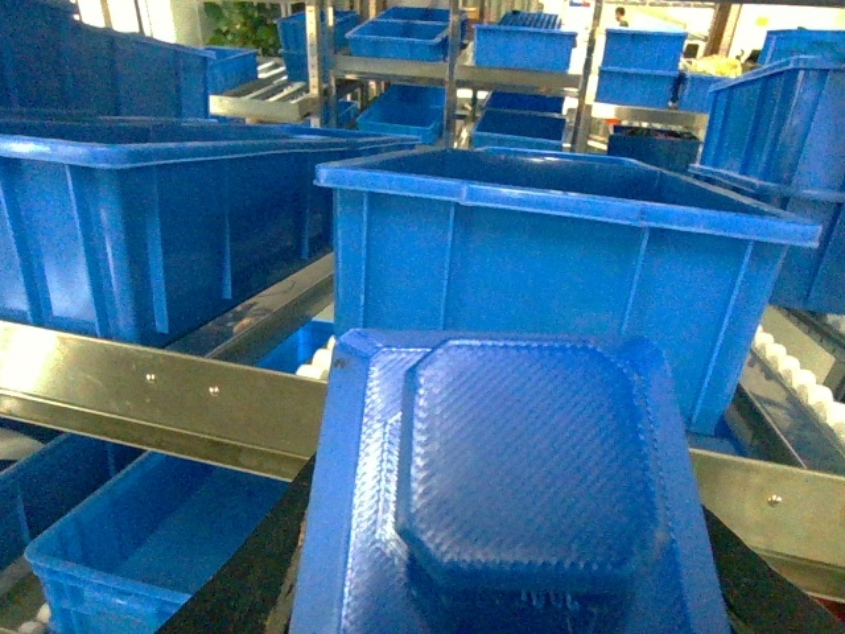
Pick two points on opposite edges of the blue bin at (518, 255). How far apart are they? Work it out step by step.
True size ≈ 31.6 cm
Endpoints: (336, 206), (759, 322)
Size in pixels = √((759 - 336)² + (322 - 206)²) = 439 px
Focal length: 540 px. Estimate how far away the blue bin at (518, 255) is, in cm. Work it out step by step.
Distance from the camera = focal length · true size / size in pixels = 540 · 31.6 / 439 = 38.9 cm
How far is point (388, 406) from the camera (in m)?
0.068
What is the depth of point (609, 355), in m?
0.069
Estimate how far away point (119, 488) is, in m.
0.764
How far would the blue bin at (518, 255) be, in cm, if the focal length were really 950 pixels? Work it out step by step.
Distance from the camera = focal length · true size / size in pixels = 950 · 31.6 / 439 = 68.4 cm
